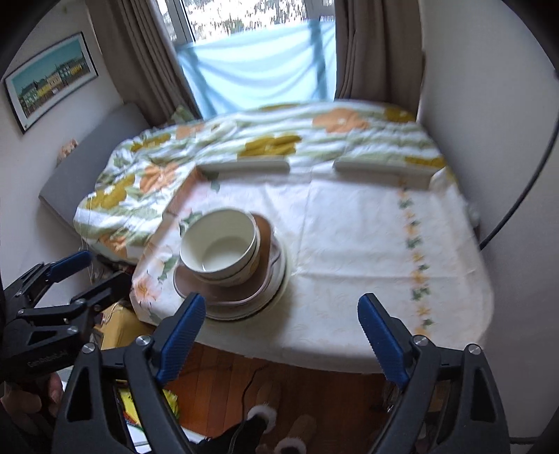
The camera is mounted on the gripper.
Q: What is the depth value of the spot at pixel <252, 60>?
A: 1.096 m
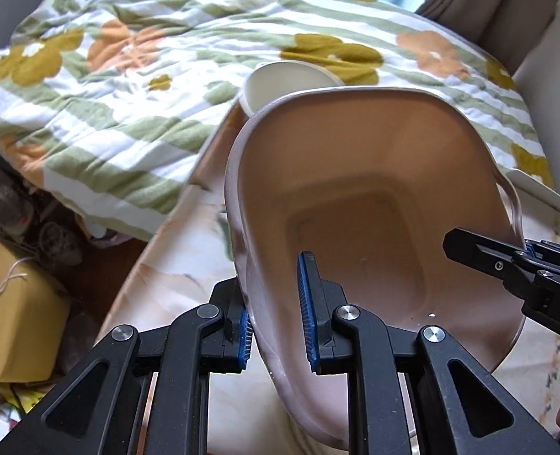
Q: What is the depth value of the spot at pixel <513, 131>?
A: 0.681 m
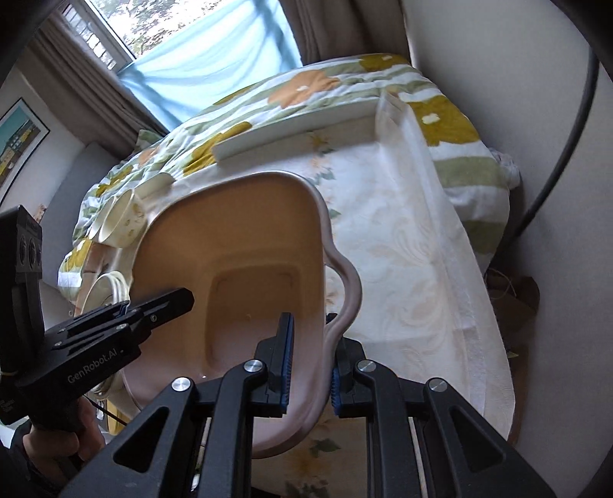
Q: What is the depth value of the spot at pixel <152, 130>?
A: 1.208 m
